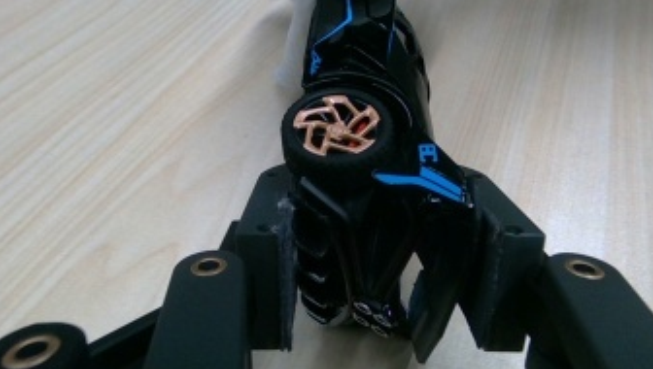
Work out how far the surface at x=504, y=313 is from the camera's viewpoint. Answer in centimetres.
approximately 7.4 cm
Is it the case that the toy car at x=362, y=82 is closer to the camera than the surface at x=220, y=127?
yep
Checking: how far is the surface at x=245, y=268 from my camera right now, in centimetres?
approximately 7.0 cm
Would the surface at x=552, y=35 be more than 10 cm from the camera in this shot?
yep
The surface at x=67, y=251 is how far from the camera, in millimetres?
approximately 145 mm
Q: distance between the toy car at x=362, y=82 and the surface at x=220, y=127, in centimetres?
approximately 10.0 cm
